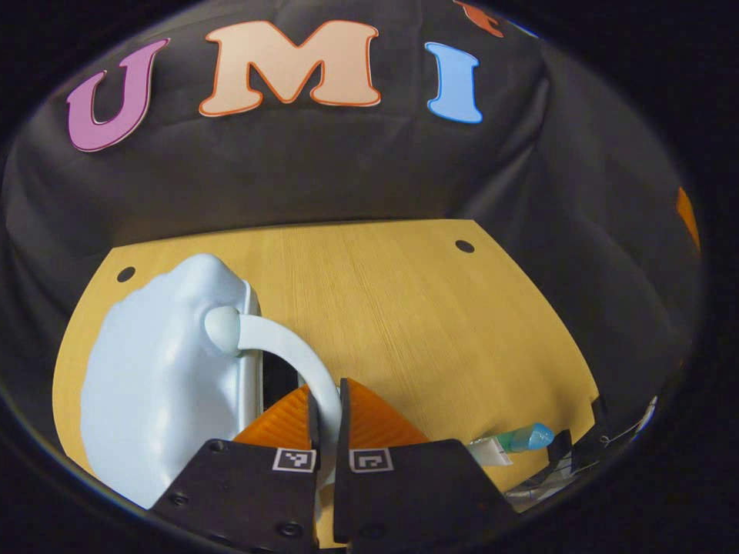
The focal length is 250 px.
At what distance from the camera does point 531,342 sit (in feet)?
1.311

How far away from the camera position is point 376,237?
1.860 ft

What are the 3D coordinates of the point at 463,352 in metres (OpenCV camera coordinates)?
(0.157, 0.138, 0.369)

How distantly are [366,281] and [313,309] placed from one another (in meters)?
0.119

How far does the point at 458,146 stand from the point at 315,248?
45.2 centimetres

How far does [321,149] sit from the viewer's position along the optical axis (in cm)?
42.3

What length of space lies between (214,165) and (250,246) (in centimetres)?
21.6

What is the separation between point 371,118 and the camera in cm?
39.8

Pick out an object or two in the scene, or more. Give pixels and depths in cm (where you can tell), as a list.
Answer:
- table (428, 308): 43.0 cm
- pale blue suitcase (165, 401)

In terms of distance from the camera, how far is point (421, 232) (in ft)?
2.006

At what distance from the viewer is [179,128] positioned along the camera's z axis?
265 mm

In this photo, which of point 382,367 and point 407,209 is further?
point 407,209

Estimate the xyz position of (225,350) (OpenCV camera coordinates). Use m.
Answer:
(-0.082, 0.049, 0.119)

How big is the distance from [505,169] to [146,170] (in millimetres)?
918

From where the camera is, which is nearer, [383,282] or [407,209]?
[383,282]

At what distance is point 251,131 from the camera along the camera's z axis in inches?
13.38

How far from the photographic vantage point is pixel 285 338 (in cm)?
12.6
